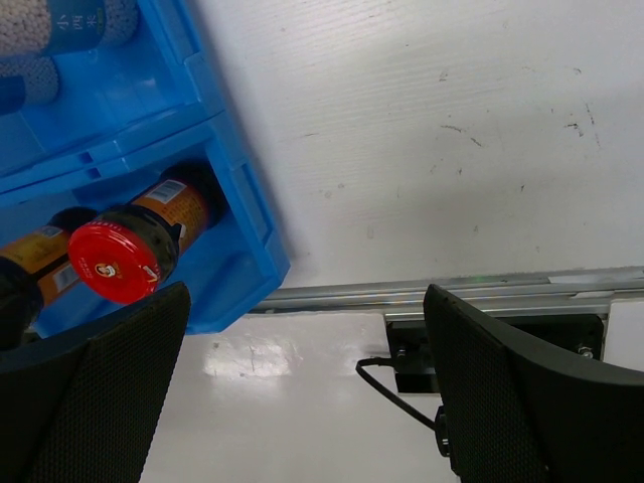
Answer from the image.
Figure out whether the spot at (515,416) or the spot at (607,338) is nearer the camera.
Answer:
The spot at (515,416)
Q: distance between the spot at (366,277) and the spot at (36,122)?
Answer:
Approximately 35.8 cm
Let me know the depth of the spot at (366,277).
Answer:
Approximately 39.4 cm
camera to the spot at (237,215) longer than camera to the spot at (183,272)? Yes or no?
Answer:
No
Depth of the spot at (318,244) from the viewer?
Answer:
Approximately 38.6 cm
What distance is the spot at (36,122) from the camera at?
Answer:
Approximately 38.1 cm
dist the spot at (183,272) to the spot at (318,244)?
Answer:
Approximately 14.9 cm
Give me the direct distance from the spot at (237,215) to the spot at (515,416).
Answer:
Approximately 27.5 cm
